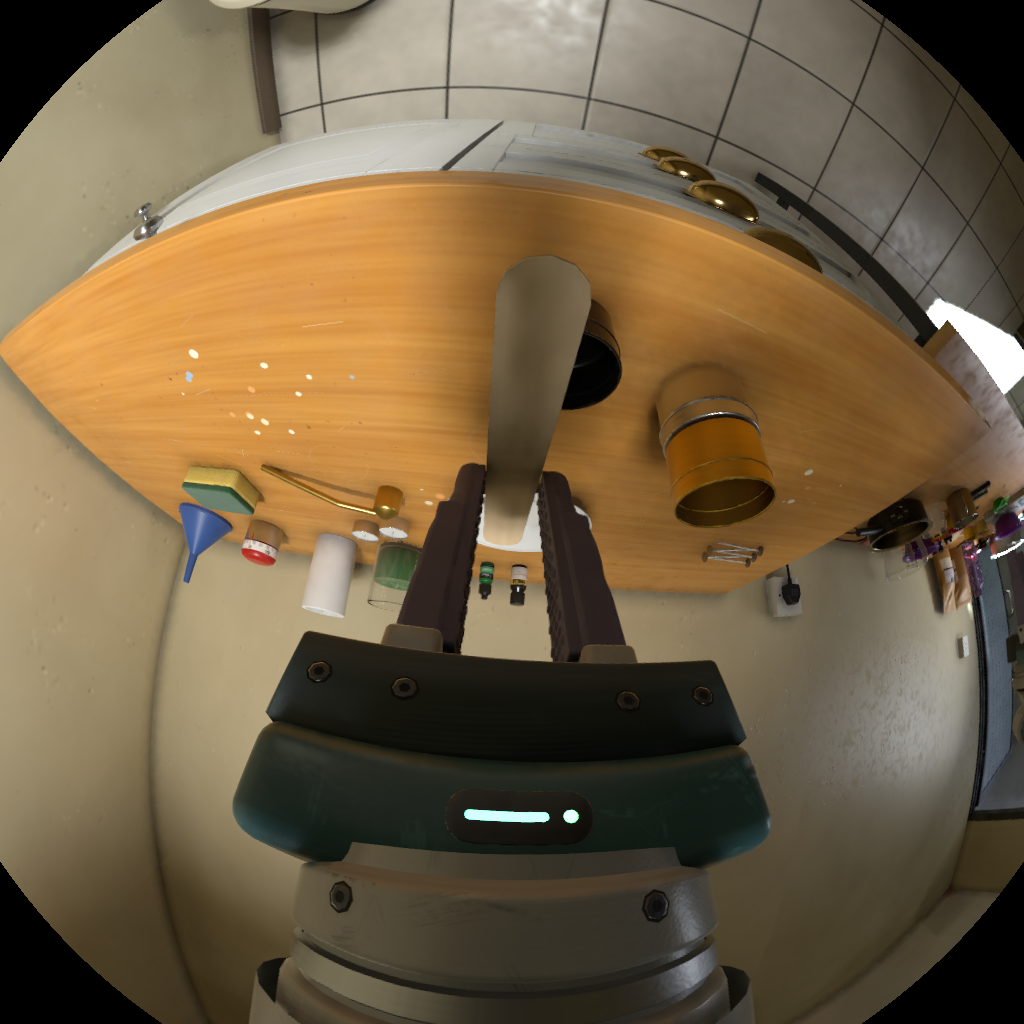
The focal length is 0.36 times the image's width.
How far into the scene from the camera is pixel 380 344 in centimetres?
20.4

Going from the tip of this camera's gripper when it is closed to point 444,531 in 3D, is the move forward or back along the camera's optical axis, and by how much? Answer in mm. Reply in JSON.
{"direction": "back", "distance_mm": 56}

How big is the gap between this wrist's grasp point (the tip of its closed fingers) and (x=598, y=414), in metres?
0.118

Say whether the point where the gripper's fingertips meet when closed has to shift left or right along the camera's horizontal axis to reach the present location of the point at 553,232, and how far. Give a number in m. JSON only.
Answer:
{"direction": "right", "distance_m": 0.019}

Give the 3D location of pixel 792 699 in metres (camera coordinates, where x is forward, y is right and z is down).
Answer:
(0.591, 0.623, 0.416)

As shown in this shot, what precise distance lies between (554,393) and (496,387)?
0.019 meters

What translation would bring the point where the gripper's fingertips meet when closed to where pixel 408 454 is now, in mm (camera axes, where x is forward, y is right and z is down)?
(148, -90, -38)

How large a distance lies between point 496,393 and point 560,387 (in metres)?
0.021

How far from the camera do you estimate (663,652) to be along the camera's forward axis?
0.631 m

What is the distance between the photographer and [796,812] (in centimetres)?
46.8

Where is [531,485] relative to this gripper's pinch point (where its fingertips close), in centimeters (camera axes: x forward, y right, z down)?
(0.6, 0.9, 0.0)

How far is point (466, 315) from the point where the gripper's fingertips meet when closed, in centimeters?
10.0

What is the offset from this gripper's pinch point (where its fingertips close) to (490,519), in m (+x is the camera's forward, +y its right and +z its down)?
(0.046, -0.012, 0.017)

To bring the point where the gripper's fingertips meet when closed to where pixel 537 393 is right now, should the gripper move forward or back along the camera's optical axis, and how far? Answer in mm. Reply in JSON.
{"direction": "back", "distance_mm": 50}

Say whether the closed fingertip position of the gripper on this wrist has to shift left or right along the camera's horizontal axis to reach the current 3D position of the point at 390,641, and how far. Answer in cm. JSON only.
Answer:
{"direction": "left", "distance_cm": 2.5}

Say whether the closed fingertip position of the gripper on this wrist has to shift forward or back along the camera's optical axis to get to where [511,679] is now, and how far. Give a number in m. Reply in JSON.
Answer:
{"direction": "back", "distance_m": 0.110}

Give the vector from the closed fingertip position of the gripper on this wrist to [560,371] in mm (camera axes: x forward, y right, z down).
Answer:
(-60, 15, -30)

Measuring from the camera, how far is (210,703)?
1.621 ft

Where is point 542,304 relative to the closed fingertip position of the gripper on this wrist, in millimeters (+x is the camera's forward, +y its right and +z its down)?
(-82, 8, -41)

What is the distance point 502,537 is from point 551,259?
0.596ft
